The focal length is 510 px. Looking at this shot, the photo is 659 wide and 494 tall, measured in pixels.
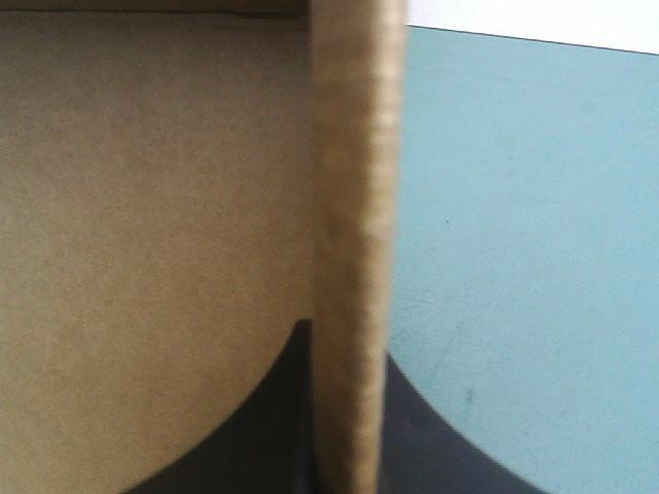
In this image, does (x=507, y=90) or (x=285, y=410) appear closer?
(x=285, y=410)

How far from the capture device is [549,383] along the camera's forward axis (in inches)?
15.55

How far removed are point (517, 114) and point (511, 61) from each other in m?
0.062

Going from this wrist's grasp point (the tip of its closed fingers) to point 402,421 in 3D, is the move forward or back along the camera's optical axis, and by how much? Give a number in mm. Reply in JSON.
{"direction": "back", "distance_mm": 44}

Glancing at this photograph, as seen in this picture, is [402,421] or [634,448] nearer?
[402,421]

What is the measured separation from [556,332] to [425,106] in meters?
0.237

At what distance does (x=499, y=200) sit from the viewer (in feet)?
1.492

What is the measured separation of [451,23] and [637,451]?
0.414 meters

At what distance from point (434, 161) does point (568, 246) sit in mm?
137

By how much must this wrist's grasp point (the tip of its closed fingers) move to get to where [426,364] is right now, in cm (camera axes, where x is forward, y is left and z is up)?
(28.7, -7.7, -8.1)

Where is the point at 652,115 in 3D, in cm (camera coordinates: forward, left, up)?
(47.1, -29.7, 9.9)

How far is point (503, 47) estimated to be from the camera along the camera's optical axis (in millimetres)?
515

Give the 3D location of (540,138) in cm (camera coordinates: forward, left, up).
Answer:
(47.3, -19.6, 7.8)

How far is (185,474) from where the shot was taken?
6.2cm

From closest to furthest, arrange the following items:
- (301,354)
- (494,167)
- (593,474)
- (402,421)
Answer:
(402,421)
(301,354)
(593,474)
(494,167)

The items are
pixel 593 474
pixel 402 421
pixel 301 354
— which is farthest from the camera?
pixel 593 474

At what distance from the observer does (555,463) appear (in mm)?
375

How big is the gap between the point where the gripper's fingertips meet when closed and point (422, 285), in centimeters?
32.1

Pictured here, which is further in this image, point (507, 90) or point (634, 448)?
point (507, 90)

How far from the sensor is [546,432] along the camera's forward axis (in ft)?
1.255

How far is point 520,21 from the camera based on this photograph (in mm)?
514

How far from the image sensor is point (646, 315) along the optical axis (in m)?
0.406

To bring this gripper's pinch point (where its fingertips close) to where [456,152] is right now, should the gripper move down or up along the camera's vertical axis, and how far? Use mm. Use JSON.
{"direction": "up", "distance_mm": 98}

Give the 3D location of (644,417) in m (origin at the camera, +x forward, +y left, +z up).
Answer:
(0.379, -0.233, -0.144)

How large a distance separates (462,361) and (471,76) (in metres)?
0.276

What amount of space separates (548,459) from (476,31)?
396mm

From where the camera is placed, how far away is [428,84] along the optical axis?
19.97 inches
